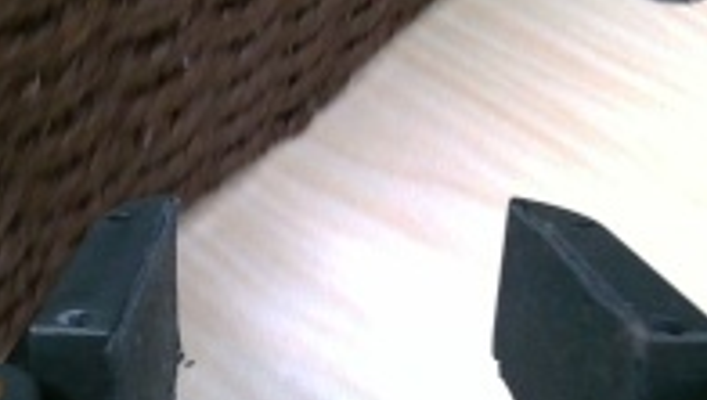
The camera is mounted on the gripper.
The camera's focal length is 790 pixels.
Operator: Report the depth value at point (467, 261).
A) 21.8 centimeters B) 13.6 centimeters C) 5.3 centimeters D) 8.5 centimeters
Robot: A
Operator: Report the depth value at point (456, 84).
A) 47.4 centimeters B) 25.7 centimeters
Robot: B
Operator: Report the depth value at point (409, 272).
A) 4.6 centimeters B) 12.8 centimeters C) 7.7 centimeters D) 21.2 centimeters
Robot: D
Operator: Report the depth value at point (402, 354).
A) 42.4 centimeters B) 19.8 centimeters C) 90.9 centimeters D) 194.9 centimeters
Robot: B
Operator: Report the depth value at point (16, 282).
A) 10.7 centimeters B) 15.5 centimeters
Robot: B
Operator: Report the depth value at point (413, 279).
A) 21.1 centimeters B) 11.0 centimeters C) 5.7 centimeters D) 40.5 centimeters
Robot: A
